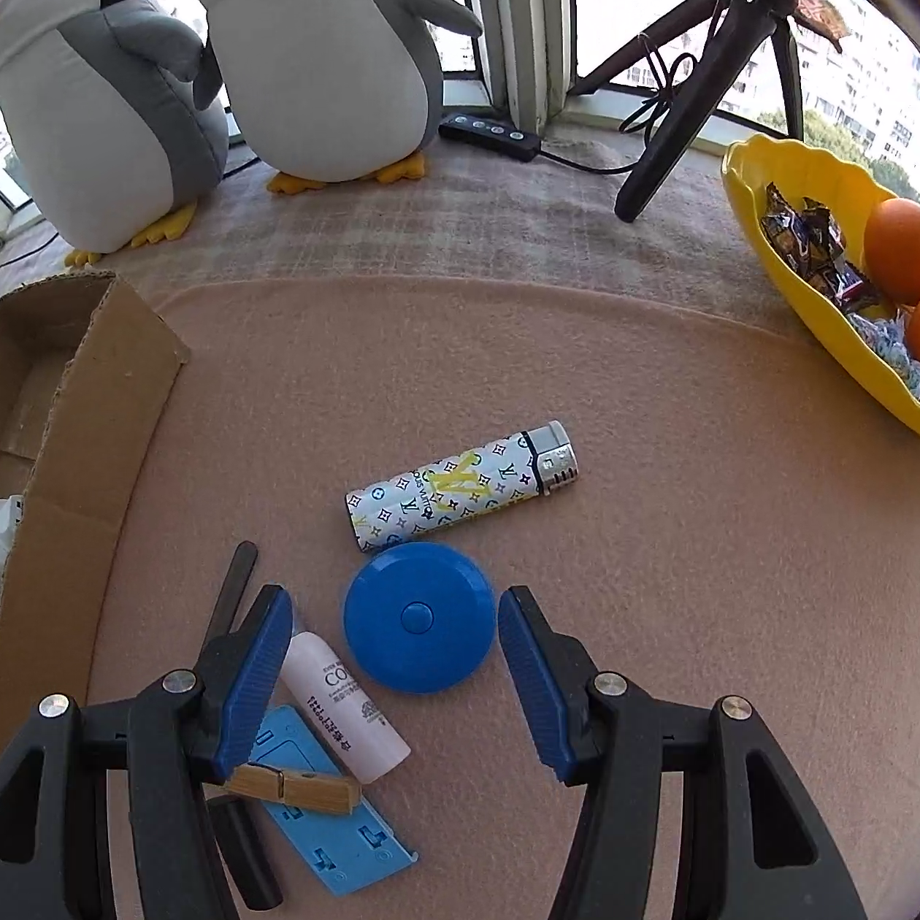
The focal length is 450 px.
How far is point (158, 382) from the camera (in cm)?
19.2
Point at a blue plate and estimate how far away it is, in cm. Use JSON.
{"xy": [334, 826], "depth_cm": 12.3}
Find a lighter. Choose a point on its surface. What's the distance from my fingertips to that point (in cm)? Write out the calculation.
Where the fingertips would meet: pixel (397, 603), depth ≈ 12.9 cm
Lighter: pixel (461, 486), depth ≈ 15.0 cm
Ahead = object depth − fingertip depth = 15.0 − 12.9 = 2.1 cm
Right of the fingertips ≈ 2.2 cm
Down from the fingertips ≈ -3.4 cm
Straight-line distance = √(ahead² + right² + down²) = √(2.1² + 2.2² + (-3.4)²) = 4.6 cm
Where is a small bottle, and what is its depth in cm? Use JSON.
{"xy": [345, 709], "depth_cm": 12.6}
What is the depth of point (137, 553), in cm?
18.0
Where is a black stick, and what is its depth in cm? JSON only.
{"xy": [246, 848], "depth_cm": 11.9}
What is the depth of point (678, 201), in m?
0.188
